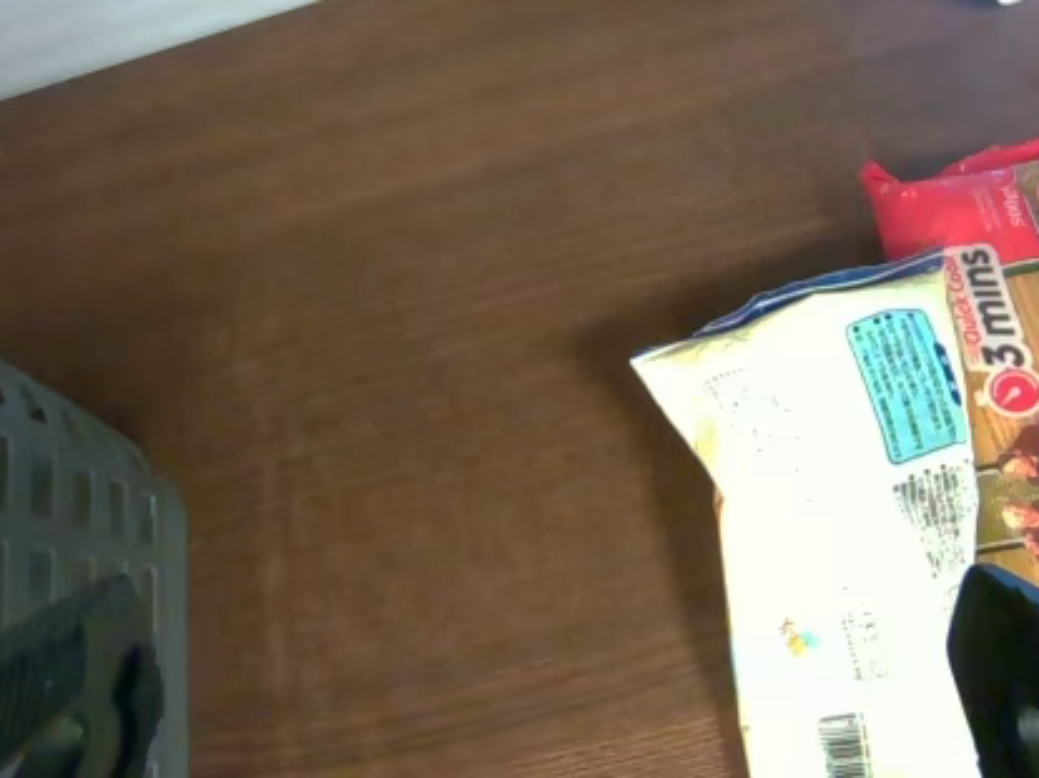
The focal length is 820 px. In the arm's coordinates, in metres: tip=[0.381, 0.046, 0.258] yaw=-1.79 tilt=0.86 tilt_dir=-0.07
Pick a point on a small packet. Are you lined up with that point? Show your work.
Small packet: at (811, 400)
Going straight down, the gripper lands at: (659, 648)
Offset right in the picture ≈ 0.066 m
Offset up in the picture ≈ 0.093 m
Picture right, in the arm's axes = (cos(yaw), sin(yaw)) = (cos(-1.79), sin(-1.79)) = (-0.217, -0.976)
Picture up, in the arm's axes = (-sin(yaw), cos(yaw)) = (0.976, -0.217)
Move = offset right × picture right + offset up × picture up = 0.066 × (-0.217, -0.976) + 0.093 × (0.976, -0.217) = (0.076, -0.085) m
Target = tip + move = (0.381, 0.046) + (0.076, -0.085) = (0.457, -0.039) m
Length of the move = √(0.076² + (-0.085)²) = 0.114 m
Lined up (within 0.02 m)? 0.114 ≥ 0.02, so no
